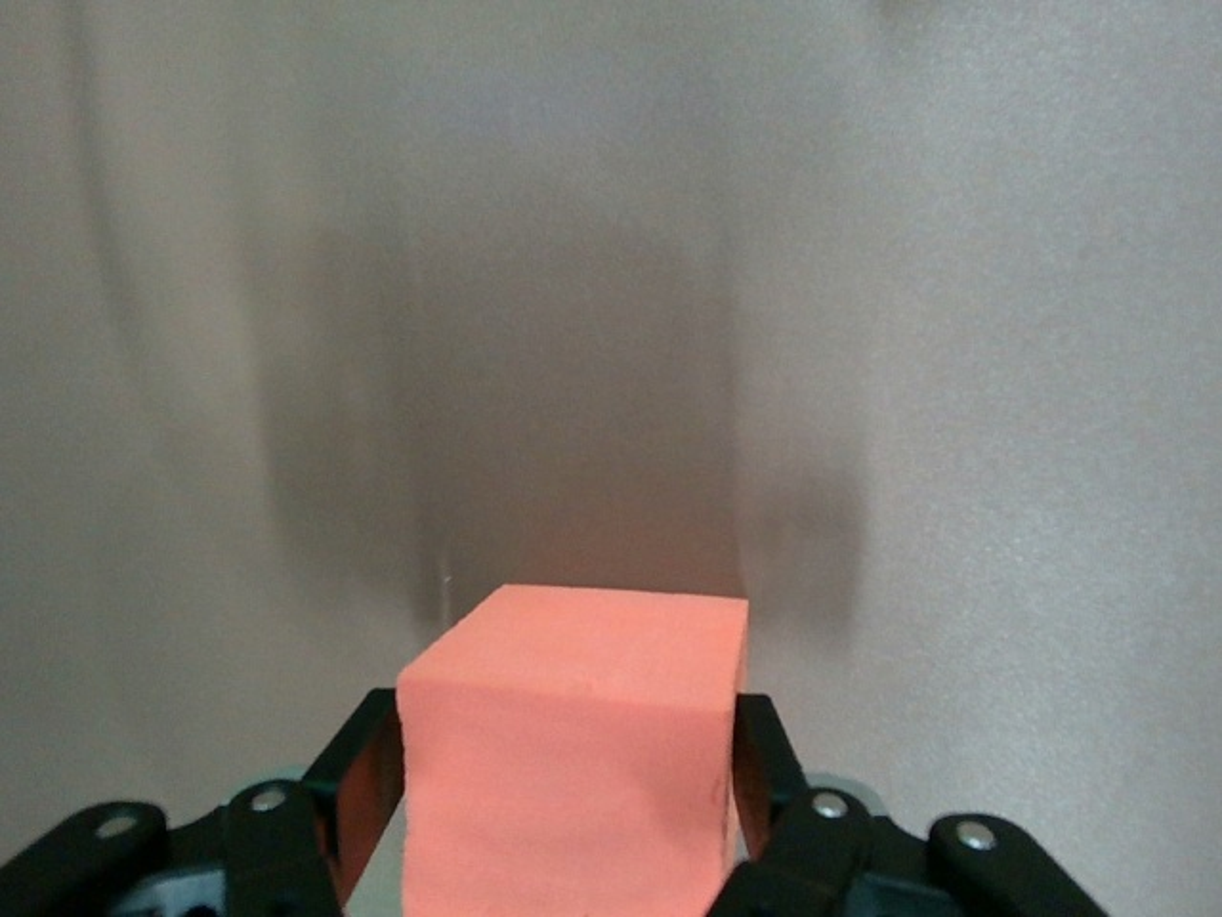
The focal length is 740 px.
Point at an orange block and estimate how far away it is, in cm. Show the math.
Pixel: (573, 765)
Opposite edges: (405, 750), (730, 750)
Size in the image = 730 - 405 = 325 px
Actual size ≈ 6.1 cm
Distance from the camera = focal length × actual size / size in the image = 740 × 6.1 / 325 = 13.9 cm
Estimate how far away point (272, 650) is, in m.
0.21
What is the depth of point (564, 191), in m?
0.17
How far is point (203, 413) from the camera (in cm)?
20.9
